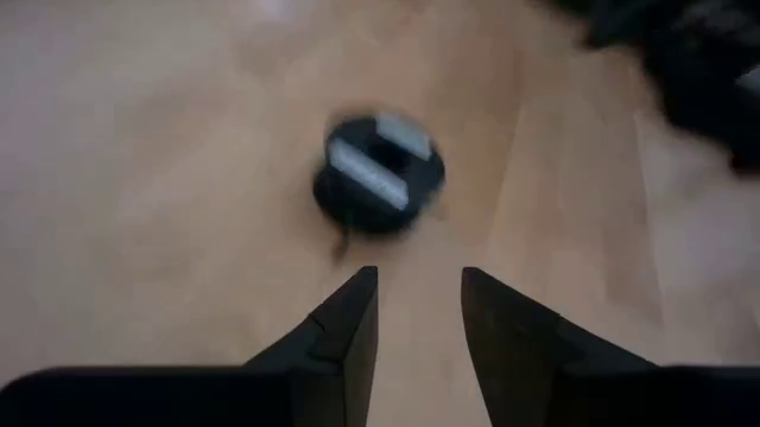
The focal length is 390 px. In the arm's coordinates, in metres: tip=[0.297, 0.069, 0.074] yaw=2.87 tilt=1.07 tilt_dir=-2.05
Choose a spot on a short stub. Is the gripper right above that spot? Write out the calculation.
Short stub: at (339, 247)
Where the gripper would land: (346, 365)
Gap right in the picture ≈ -0.009 m
Gap up in the picture ≈ 0.059 m
Picture right, in the arm's axes = (cos(yaw), sin(yaw)) = (cos(2.87), sin(2.87)) = (-0.963, 0.268)
Picture up, in the arm's axes = (-sin(yaw), cos(yaw)) = (-0.268, -0.963)
Move = gap right × picture right + gap up × picture up = -0.009 × (-0.963, 0.268) + 0.059 × (-0.268, -0.963) = (-0.007, -0.059) m
New position = tip + move = (0.297, 0.069) + (-0.007, -0.059) = (0.290, 0.010) m
Distance to move = √((-0.007)² + (-0.059)²) = 0.059 m
Lined up (within 0.02 m)? 0.059 ≥ 0.02, so no
